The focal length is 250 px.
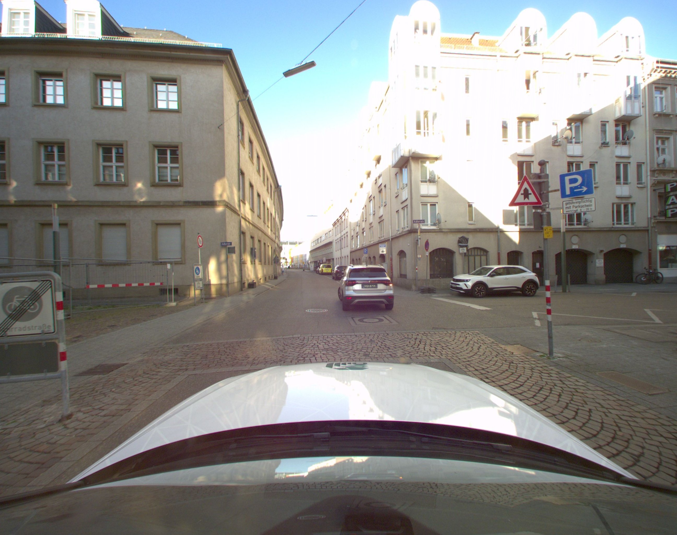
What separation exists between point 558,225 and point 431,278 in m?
8.96

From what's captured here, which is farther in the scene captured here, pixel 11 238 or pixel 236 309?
pixel 11 238

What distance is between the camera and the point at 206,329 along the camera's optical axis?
6.82 m

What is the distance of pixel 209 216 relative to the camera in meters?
14.0

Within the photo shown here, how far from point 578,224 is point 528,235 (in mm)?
5217

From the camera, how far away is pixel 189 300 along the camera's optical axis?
12.6m

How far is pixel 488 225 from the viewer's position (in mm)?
15701

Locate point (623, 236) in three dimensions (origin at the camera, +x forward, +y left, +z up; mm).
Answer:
(16595, -18330, 1931)

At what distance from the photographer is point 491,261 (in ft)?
51.6

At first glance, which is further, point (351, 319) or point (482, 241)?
point (482, 241)

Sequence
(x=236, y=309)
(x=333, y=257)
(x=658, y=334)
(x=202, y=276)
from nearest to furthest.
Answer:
(x=658, y=334) → (x=236, y=309) → (x=202, y=276) → (x=333, y=257)

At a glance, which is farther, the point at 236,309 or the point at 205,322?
the point at 236,309

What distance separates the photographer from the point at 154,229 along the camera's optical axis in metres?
13.8

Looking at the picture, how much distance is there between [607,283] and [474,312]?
16127 millimetres

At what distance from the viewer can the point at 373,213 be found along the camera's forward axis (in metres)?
23.9

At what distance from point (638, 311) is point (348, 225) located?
107 feet

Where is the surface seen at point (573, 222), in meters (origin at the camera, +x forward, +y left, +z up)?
(16.30, -14.85, 2.75)

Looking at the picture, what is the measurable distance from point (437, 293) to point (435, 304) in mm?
4427

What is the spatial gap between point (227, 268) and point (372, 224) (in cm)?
1451

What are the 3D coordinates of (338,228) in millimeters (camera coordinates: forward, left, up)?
(47927, 990, 7038)

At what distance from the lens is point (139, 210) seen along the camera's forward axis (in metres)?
13.7

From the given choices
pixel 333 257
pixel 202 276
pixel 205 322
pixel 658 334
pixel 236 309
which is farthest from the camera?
pixel 333 257

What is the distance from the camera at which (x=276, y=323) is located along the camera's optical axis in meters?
6.93
